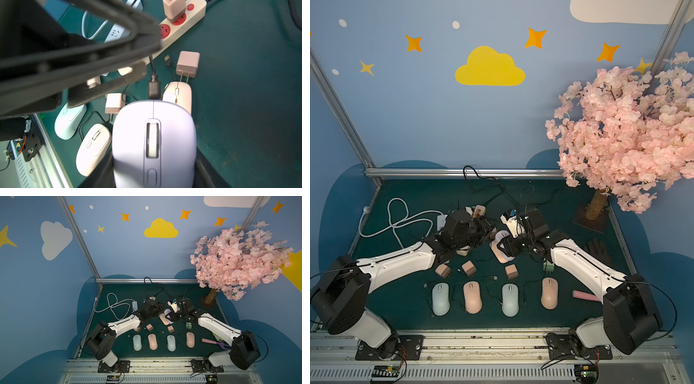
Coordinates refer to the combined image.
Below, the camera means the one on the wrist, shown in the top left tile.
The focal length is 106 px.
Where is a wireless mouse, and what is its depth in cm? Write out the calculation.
Pixel: (153, 143)
Edges: (112, 144), (196, 144)
Size in pixels = 196 − 112 = 84 px
True size ≈ 5.7 cm
Depth = focal length × true size ÷ size in pixels = 106 × 5.7 ÷ 84 = 7.2 cm
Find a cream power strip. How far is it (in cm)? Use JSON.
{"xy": [179, 24], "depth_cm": 24.0}
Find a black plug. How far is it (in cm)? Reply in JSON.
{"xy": [153, 90], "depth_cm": 9.2}
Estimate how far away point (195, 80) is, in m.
0.231
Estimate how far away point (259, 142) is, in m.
0.176
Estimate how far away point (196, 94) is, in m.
0.223
